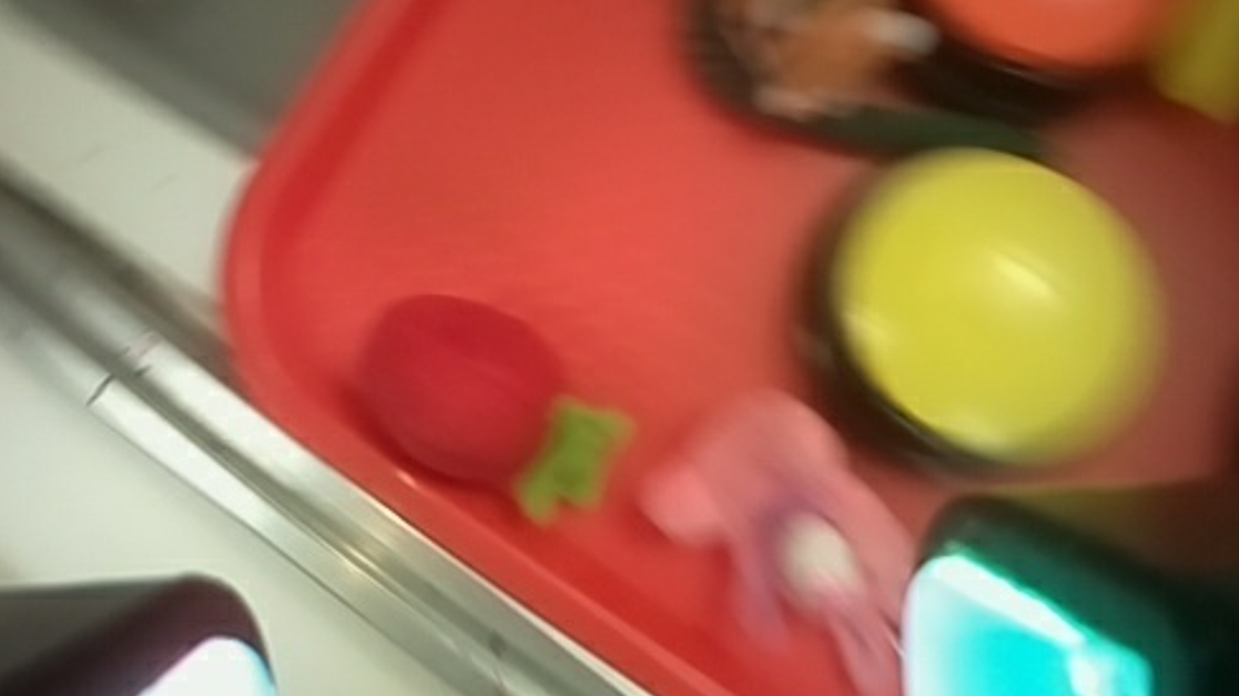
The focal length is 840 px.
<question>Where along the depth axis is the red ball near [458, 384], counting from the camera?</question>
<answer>20.3 centimetres</answer>
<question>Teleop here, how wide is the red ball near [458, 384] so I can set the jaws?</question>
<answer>5.0 centimetres</answer>
